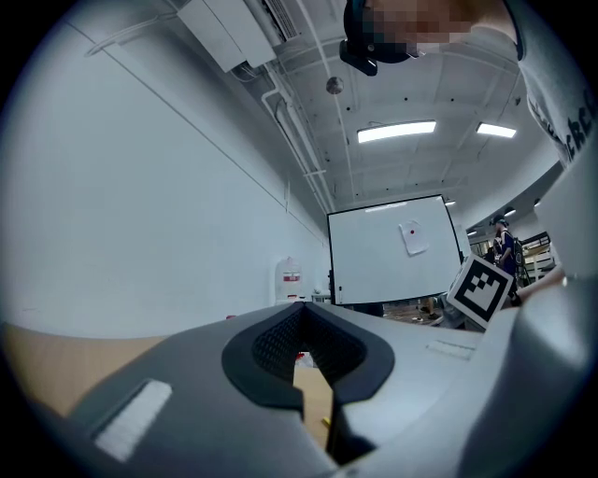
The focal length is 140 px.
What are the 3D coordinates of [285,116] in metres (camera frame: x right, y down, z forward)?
(-0.166, -1.305, 1.239)

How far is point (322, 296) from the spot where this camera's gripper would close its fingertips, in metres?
2.558

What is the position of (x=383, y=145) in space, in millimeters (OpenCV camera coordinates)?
(1736, -1934, 2401)

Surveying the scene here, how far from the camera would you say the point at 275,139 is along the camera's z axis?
1912mm

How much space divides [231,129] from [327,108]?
5.194ft

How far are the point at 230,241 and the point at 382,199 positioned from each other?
15.150ft

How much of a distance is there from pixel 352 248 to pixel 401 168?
3429mm

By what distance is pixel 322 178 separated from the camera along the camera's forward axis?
7.090 ft

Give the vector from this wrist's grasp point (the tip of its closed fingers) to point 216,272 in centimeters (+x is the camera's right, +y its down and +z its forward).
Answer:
(-57.4, 18.3, 73.8)

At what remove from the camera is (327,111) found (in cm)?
175.6

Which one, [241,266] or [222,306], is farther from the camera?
[241,266]

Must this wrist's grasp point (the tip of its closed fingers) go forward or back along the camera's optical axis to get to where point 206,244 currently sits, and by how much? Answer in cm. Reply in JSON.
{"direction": "forward", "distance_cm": 70.0}

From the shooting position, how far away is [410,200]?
40.96 inches

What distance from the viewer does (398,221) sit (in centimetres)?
104.9

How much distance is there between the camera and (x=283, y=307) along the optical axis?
100 millimetres

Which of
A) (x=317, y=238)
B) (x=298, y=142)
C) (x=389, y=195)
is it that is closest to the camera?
(x=298, y=142)

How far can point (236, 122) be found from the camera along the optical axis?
1129 mm

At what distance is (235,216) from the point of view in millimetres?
1087

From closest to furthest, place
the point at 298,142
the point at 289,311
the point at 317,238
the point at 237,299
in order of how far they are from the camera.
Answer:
the point at 289,311 → the point at 237,299 → the point at 298,142 → the point at 317,238

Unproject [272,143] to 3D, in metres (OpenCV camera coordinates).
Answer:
(-0.418, -1.381, 1.828)

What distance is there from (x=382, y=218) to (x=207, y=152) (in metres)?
1.491

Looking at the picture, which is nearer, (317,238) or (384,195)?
(317,238)

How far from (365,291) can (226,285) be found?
1061 millimetres

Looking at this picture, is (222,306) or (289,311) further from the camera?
(222,306)

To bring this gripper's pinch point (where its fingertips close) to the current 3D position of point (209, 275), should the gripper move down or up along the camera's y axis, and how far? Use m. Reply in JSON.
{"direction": "down", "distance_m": 0.197}

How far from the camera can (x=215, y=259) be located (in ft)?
2.808

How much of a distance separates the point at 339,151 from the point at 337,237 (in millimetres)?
2298
